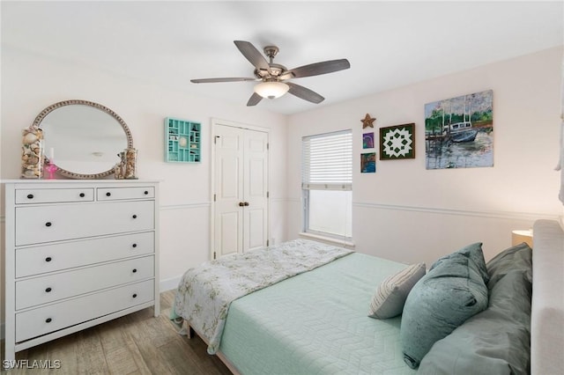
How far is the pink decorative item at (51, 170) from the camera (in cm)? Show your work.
Opposite edges: (49, 160), (49, 179)
True size ~ 17.2 cm
Size in pixels = 179 - 160 = 19 px
Focal length ~ 250 px
Distance from the camera = focal length * true size / size in pixels = 250 * 17.2 / 19 = 226.3 cm
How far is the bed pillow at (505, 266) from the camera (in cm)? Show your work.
Opposite edges: (530, 246), (489, 289)
True size ~ 32.4 cm
Size in pixels = sqrt((530 - 489)**2 + (289 - 246)**2) = 59 px
Distance from the camera = focal length * true size / size in pixels = 250 * 32.4 / 59 = 137.3 cm
